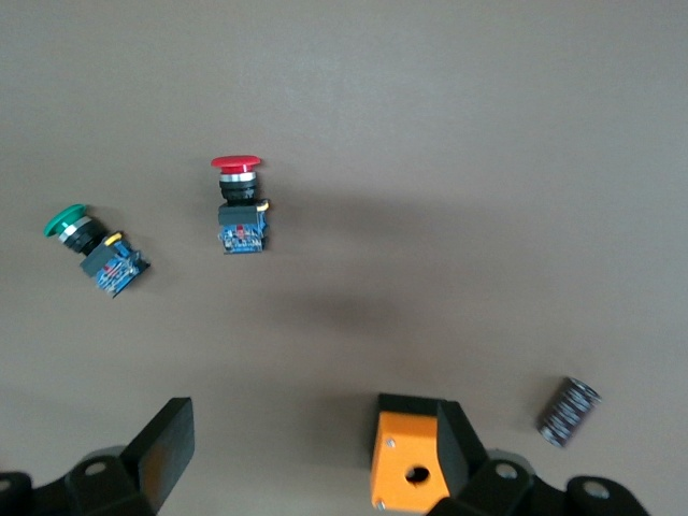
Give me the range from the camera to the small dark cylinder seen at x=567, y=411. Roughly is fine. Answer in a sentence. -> The distance between the lens and the small dark cylinder seen at x=567, y=411 is 15 inches.
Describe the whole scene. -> A gripper with black fingers reaches in from the bottom of the view over a plain grey surface, with an orange block at its right finger. Two push-button switches, one with a red top and one with a green top, lie on the surface to the left. A small dark cylinder with light markings lies off to the right.
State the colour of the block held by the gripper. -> The block at the gripper is orange.
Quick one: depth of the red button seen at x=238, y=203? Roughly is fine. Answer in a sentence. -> From where the picture was taken, the red button seen at x=238, y=203 is about 13 inches away.
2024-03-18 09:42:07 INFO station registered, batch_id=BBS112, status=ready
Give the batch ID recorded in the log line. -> The batch ID is BBS112.
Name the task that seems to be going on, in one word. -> Sorting
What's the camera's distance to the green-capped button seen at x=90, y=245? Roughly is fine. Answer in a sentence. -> The green-capped button seen at x=90, y=245 has a depth from the camera of 14 inches.
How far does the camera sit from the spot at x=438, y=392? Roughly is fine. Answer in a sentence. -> Along the camera's viewing axis, the spot at x=438, y=392 is 16 inches out.
